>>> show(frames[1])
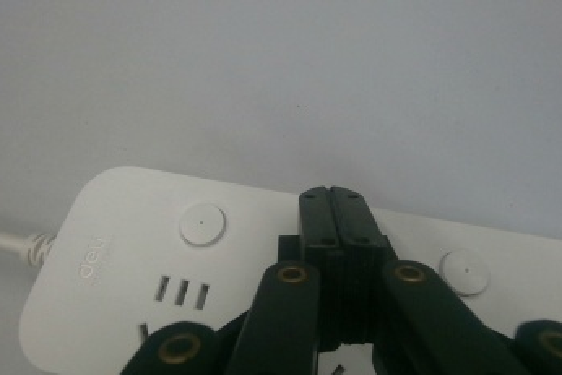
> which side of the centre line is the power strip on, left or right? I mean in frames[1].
Left.
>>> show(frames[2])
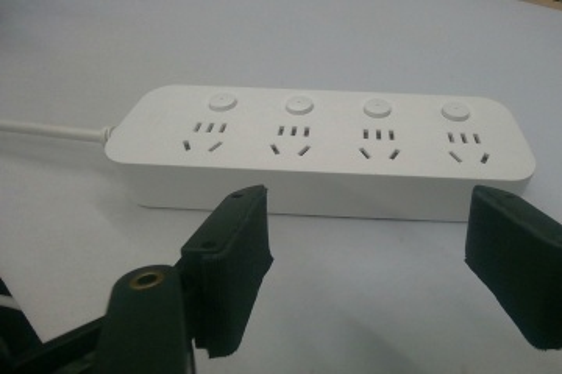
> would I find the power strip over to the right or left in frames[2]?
Right.
